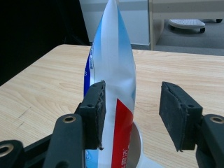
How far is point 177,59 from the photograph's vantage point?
357 millimetres

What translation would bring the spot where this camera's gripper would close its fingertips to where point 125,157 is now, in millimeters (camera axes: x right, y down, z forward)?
(-3, 58, 21)

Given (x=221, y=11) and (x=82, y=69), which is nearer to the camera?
(x=82, y=69)

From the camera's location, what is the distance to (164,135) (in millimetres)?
217

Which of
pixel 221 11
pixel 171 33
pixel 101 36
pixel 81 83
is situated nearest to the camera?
pixel 101 36

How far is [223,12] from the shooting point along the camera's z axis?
3.604 ft

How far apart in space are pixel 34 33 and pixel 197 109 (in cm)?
158.2

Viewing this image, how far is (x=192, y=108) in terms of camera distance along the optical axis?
6.8 cm

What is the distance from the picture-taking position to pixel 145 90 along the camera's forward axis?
29.7 centimetres

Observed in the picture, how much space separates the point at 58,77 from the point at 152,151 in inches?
11.10

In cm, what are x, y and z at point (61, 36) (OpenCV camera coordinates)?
(-50.6, -47.4, 154.9)

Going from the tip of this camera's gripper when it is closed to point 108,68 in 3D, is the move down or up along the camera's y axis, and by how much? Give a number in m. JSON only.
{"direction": "up", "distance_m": 0.017}

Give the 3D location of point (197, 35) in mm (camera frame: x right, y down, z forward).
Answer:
(949, -543, 1639)

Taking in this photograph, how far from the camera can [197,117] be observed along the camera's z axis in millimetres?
69

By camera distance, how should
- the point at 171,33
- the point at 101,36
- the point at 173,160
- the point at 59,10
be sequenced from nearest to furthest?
1. the point at 101,36
2. the point at 173,160
3. the point at 59,10
4. the point at 171,33

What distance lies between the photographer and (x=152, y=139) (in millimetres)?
217

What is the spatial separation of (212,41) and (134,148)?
1.752 m

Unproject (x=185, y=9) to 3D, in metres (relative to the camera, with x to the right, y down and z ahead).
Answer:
(0.598, -0.610, 1.203)

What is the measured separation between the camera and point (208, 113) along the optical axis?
232mm

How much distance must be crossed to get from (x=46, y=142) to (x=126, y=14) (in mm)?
1560

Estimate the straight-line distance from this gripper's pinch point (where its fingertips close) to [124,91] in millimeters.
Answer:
6

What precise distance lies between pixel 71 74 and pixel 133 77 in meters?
0.300

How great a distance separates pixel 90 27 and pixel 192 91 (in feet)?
5.268

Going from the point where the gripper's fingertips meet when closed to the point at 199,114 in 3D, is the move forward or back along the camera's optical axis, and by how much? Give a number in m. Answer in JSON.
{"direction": "back", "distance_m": 0.044}

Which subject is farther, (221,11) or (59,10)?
(59,10)

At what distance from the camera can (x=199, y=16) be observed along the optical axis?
119.1cm

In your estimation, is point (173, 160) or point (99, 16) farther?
point (99, 16)
